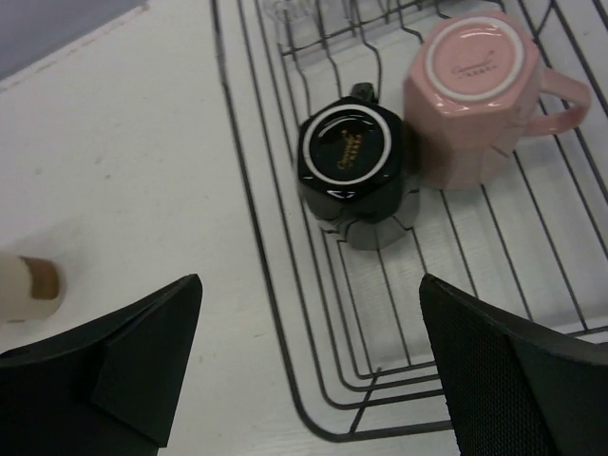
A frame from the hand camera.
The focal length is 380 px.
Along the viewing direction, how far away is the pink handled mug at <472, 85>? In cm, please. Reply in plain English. Its depth is about 18.8 cm.
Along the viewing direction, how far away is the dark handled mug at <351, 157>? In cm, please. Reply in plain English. Its depth is about 19.8 cm.
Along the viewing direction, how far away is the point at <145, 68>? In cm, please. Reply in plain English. Its depth is about 43.3 cm.
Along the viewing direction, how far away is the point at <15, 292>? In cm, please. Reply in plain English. Its depth is about 35.0 cm.
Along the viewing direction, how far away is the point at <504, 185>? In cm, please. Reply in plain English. Its depth is about 30.2 cm.
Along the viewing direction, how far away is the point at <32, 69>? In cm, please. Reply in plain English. Its depth is about 48.8 cm.
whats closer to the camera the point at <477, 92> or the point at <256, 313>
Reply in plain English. The point at <477, 92>, by the look of it.
